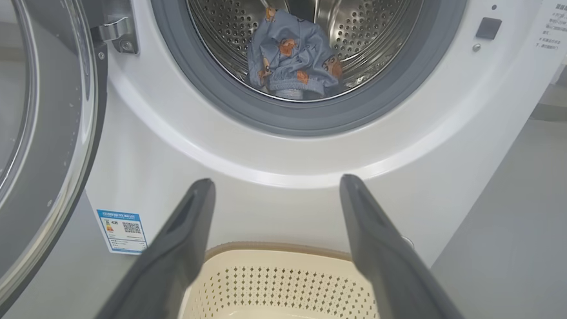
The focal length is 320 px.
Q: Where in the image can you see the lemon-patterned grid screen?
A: I can't answer that: there isn't a lemon-patterned grid screen in the photo.
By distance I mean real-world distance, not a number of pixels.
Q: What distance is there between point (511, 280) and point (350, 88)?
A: 51.4cm.
